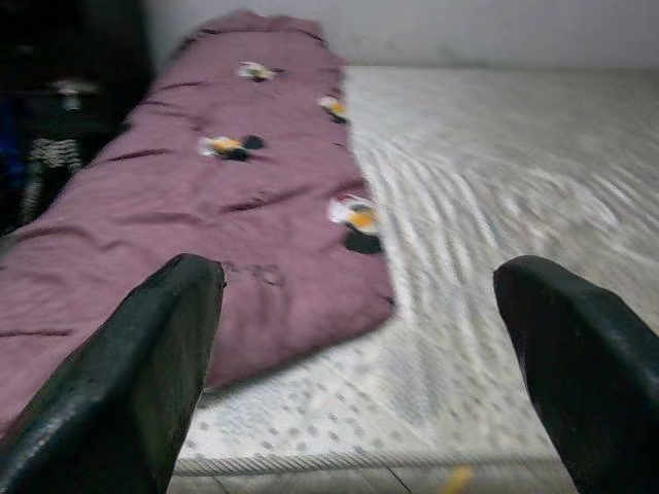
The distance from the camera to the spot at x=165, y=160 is 29.8 inches.
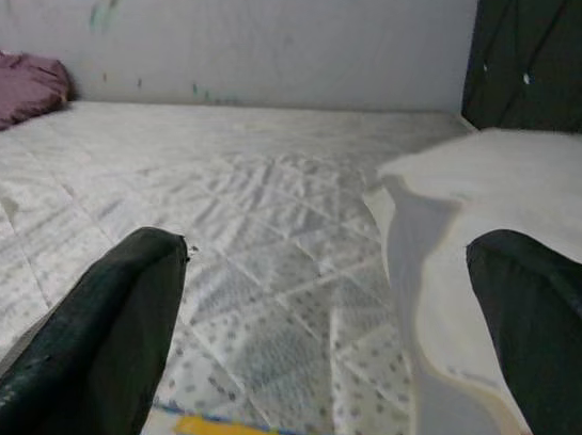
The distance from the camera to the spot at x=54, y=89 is 52.3 inches.
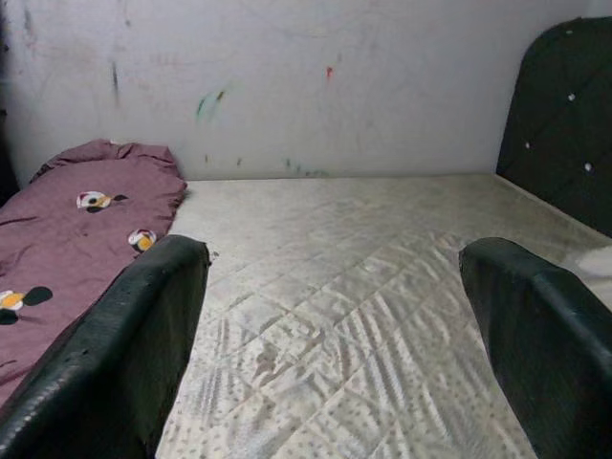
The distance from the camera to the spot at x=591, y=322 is 2.5 inches.
